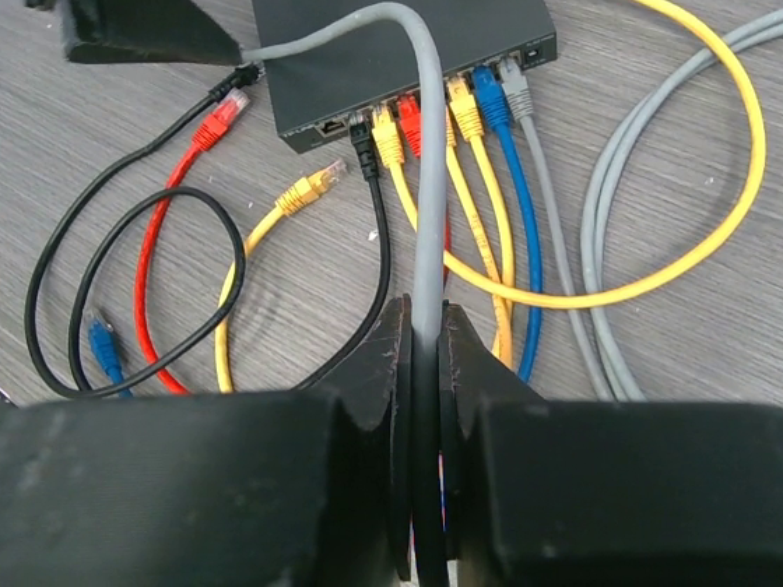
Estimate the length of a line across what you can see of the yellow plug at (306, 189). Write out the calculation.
Real size ≈ 4.4 cm
Edge pixels: (279, 208), (344, 165)
Size in the image = √((344 - 279)² + (208 - 165)²) = 78 px
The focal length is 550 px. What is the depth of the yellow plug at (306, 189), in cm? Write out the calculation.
Distance = focal length × real size / size in the image = 550 × 4.4 / 78 = 31.0 cm
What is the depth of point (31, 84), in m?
0.388
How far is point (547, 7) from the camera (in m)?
0.281
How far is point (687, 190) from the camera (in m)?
0.267
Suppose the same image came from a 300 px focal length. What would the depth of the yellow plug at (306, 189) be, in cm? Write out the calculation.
Distance = focal length × real size / size in the image = 300 × 4.4 / 78 = 16.9 cm
